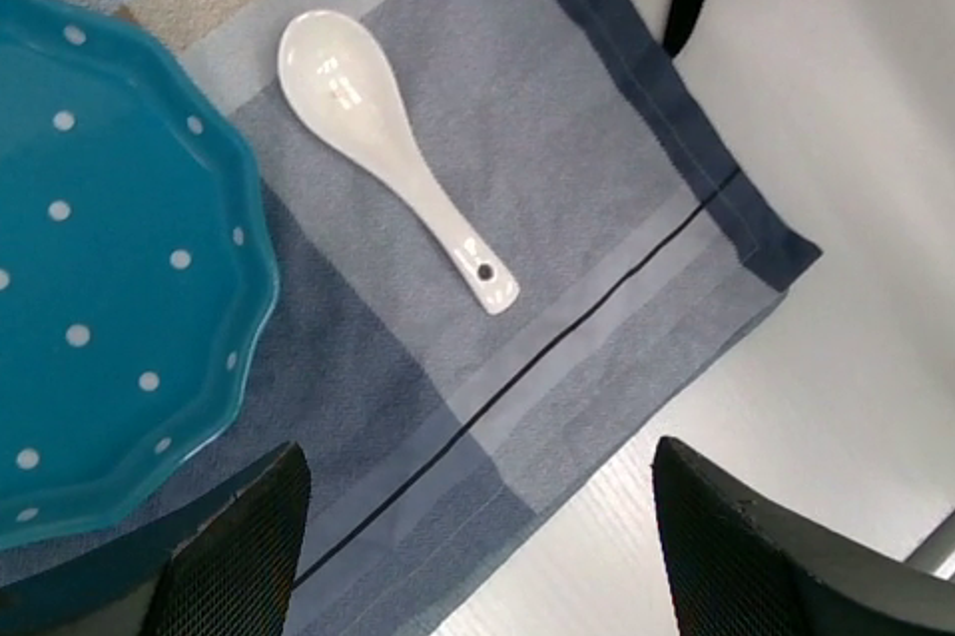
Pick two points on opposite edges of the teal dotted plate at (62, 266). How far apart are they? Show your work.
True size ≈ 18.3 cm
Edge pixels: (59, 2), (59, 535)
Size in the image = 535 - 2 = 533 px
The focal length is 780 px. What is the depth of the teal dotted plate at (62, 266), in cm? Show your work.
Depth = focal length × true size / size in the image = 780 × 18.3 / 533 = 26.8 cm
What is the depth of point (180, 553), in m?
0.092
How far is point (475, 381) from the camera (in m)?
0.319
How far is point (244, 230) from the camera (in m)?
0.286
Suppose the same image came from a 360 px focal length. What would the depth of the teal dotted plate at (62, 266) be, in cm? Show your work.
Depth = focal length × true size / size in the image = 360 × 18.3 / 533 = 12.4 cm
